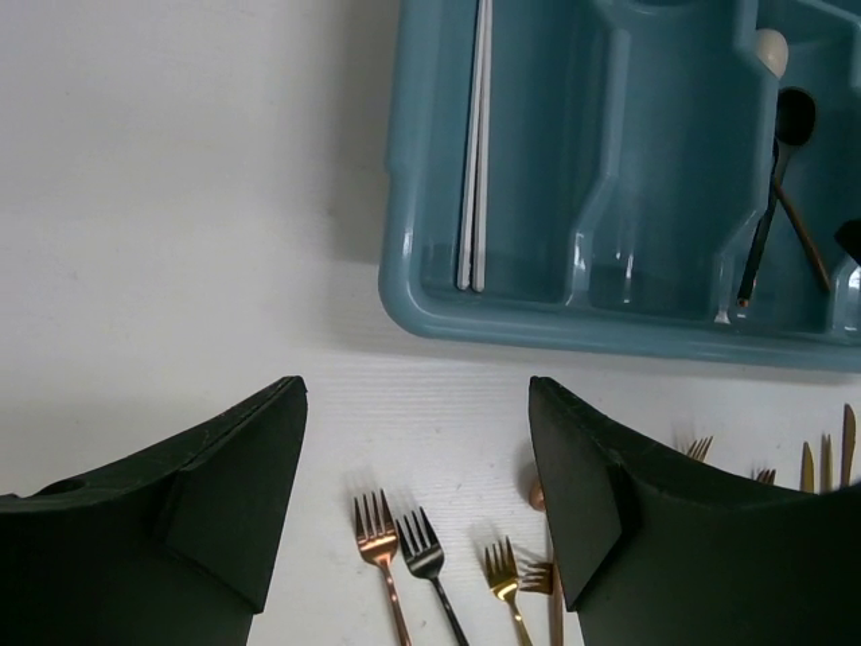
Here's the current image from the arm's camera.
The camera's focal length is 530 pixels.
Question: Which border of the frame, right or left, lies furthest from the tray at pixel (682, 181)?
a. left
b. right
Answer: a

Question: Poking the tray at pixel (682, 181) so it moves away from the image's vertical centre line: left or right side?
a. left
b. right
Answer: a

